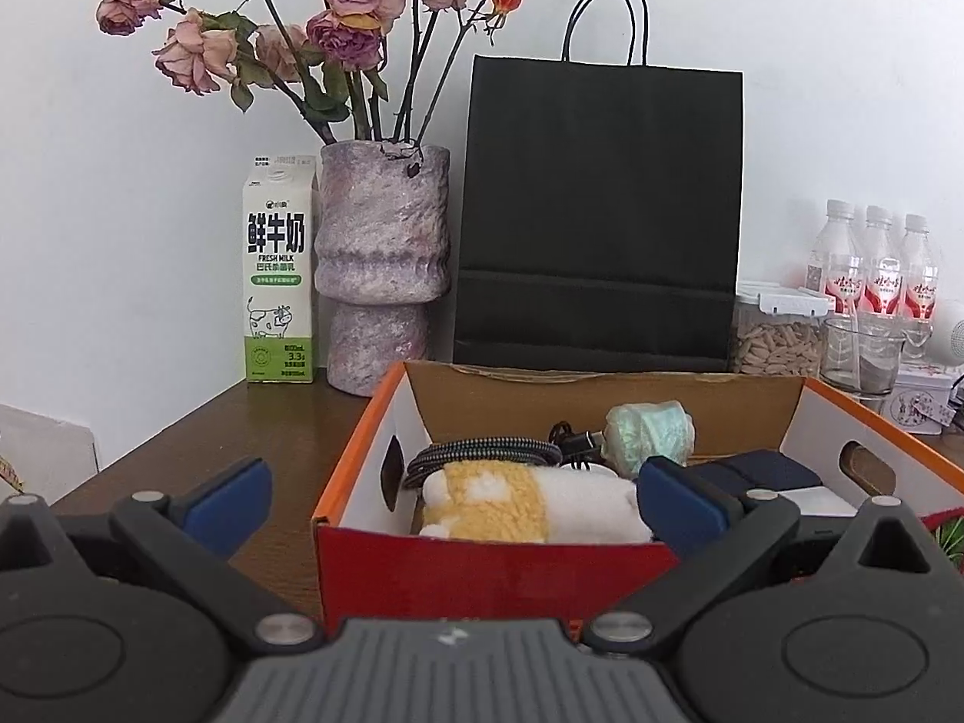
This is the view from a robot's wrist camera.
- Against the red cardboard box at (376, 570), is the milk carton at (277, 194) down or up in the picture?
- up
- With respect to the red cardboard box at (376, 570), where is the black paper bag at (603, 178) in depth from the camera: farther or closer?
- farther
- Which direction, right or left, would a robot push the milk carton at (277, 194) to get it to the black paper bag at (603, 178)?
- right
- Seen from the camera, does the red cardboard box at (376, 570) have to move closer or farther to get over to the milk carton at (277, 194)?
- farther
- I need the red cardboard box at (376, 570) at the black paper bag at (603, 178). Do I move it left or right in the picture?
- right
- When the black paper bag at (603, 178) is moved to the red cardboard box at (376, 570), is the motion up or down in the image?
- down
